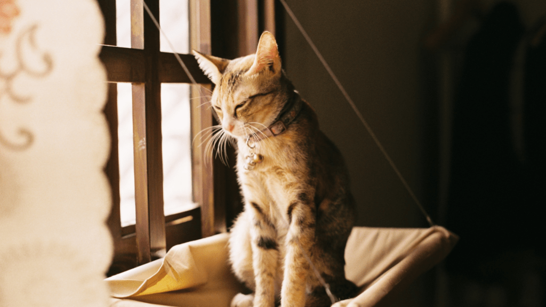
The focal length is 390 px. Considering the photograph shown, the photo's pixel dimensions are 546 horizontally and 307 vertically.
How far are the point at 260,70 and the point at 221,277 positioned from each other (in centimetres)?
50

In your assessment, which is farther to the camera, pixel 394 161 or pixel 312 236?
pixel 394 161

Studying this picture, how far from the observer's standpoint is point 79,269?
61cm

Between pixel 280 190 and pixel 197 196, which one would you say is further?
pixel 197 196

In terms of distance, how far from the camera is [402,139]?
5.08ft

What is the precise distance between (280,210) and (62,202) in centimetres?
42

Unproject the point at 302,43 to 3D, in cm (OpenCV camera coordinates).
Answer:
(10, -36, 128)

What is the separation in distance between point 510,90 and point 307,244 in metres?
1.03

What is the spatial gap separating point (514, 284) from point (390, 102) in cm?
79

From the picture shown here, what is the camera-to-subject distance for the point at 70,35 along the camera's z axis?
2.02 ft

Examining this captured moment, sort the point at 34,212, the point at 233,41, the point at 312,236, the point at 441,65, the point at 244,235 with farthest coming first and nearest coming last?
the point at 441,65 → the point at 233,41 → the point at 244,235 → the point at 312,236 → the point at 34,212

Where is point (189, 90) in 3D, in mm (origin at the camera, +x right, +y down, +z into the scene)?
(-216, -161, 1010)

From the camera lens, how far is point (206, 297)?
87cm

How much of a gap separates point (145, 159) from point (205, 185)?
0.92 feet

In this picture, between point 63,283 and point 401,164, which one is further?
point 401,164

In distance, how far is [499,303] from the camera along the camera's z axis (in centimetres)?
139

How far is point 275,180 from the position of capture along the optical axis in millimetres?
815

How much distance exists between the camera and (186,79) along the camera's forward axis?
3.15ft

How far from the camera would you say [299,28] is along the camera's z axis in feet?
3.84

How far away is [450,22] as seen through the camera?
146 centimetres

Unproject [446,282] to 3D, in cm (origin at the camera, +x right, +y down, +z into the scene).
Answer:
(66, 49, 149)

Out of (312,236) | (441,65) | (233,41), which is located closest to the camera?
(312,236)

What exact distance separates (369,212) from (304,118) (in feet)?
2.94
